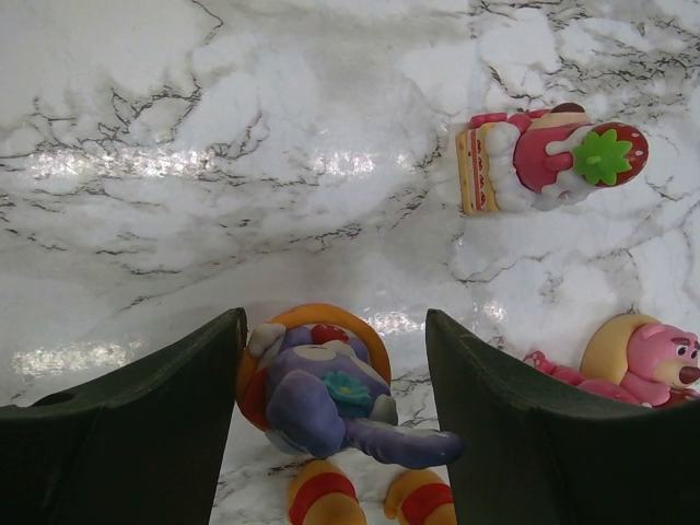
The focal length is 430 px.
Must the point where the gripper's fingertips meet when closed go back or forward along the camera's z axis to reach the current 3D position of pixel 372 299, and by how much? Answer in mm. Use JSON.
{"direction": "forward", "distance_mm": 43}

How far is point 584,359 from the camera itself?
229 millimetres

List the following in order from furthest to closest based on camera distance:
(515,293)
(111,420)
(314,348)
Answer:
(515,293), (314,348), (111,420)

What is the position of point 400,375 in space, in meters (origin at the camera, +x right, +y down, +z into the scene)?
(0.022, 0.050, 0.200)

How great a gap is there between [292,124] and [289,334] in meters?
0.089

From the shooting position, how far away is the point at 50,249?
0.502 ft

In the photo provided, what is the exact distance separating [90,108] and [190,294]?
0.076 m

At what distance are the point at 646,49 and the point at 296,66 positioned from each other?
18.6 cm

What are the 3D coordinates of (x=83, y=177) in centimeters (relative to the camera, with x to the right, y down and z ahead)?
(-9.7, -3.3, 15.4)

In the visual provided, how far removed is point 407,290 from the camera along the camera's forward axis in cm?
19.6

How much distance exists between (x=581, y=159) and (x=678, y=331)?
0.128 m

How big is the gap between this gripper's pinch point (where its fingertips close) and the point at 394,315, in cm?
5.3

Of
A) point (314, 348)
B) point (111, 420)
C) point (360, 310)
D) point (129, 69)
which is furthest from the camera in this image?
point (360, 310)

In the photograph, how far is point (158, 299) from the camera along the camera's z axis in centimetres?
16.6

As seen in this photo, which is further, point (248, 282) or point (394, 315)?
point (394, 315)

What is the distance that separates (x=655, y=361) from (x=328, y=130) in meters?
0.189

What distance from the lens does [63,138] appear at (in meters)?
0.150

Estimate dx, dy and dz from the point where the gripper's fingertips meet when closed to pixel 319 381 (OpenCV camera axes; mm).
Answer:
(-2, 9, -43)

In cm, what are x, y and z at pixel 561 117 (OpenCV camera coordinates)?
(7.7, -5.6, 15.7)

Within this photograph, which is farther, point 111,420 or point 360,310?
point 360,310

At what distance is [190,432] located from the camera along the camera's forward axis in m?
0.100

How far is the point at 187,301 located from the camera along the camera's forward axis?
6.65 inches

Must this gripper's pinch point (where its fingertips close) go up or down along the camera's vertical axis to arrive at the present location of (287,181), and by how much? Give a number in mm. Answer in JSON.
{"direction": "up", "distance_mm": 54}

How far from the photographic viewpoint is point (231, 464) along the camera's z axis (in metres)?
0.182

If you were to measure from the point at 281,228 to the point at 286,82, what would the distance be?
5.8 centimetres

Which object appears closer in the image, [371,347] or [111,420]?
[111,420]

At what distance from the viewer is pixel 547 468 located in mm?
57
